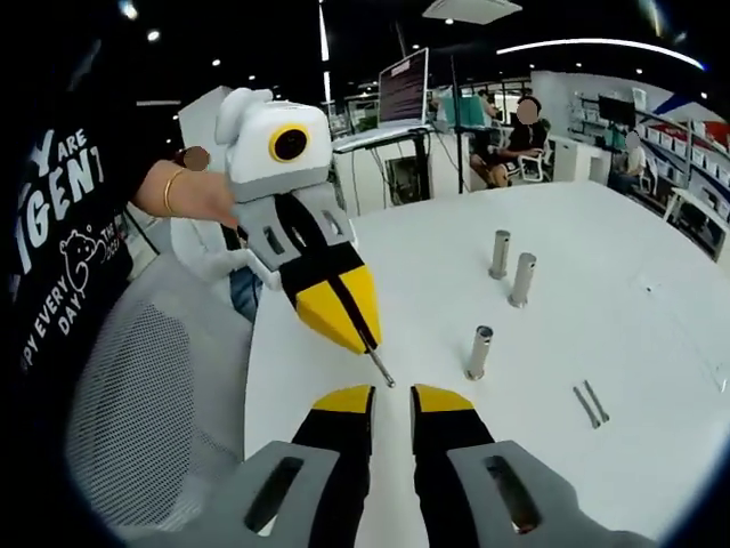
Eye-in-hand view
Question: Estimate how far from the lens point (390, 130) is. I need it in cm.
Answer: It's about 57.5 centimetres away.

Question: Point (575, 300) to point (286, 391), how far? I need it in cm.
Answer: Just about 36.1 centimetres.

Question: I'd like to know the distance between point (272, 281) and point (235, 414). I need it in cm.
Answer: Somewhere around 21.9 centimetres.

